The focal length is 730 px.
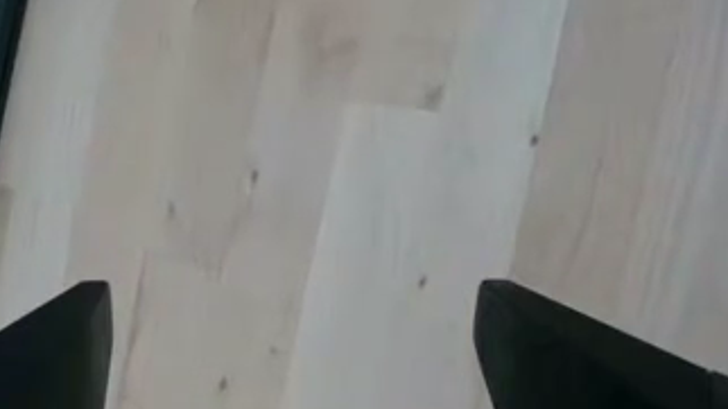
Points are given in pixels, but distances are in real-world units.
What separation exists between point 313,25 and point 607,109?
0.147 m

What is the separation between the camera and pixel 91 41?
406 mm

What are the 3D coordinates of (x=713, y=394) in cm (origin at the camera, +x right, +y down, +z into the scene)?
(3.3, 1.8, 7.7)

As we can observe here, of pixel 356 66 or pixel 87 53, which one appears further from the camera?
pixel 87 53

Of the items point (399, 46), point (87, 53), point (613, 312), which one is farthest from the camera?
point (87, 53)

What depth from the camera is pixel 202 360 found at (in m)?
0.386

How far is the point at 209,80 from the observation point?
0.392 meters

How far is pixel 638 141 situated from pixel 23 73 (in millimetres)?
335

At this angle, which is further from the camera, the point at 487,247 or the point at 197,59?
the point at 197,59

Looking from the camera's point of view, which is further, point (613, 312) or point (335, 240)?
point (335, 240)

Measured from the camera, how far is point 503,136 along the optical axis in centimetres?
36.3

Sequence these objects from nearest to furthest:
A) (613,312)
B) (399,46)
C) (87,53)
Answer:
(613,312) → (399,46) → (87,53)

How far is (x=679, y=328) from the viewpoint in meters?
0.347

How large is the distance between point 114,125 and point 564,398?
14.17 inches

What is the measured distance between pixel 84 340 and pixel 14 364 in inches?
0.55

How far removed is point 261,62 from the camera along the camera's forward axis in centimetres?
38.7

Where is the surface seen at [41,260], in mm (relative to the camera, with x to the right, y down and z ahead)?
(-190, 34, 407)

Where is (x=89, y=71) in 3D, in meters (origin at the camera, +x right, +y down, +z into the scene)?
(-0.160, -0.078, 0.406)

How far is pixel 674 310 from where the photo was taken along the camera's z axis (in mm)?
347

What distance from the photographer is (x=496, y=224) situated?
362 millimetres

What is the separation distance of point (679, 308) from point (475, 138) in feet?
0.375

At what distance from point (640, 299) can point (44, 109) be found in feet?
1.084

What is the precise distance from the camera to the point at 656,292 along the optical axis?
349 millimetres
